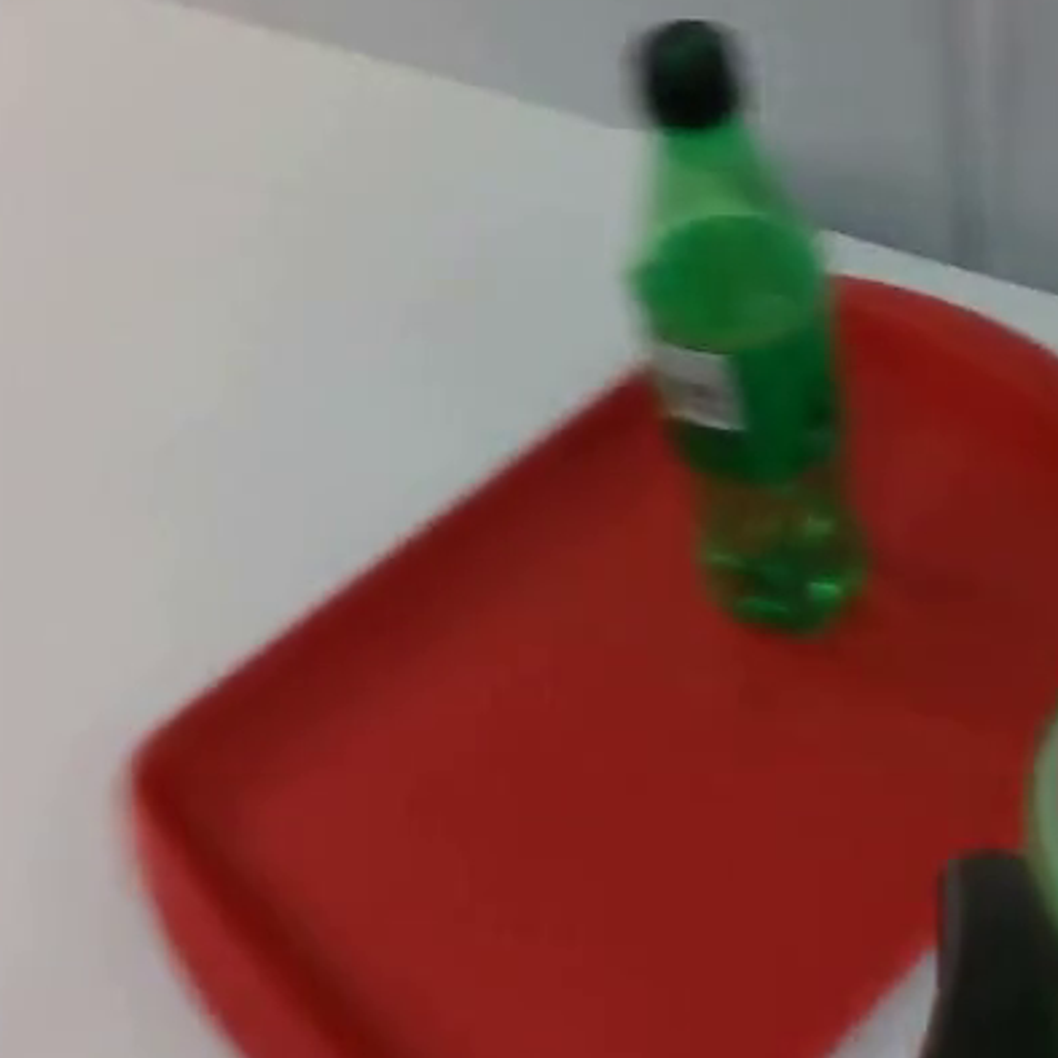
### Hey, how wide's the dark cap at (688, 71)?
0.027 m

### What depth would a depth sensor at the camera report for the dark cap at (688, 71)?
0.435 m

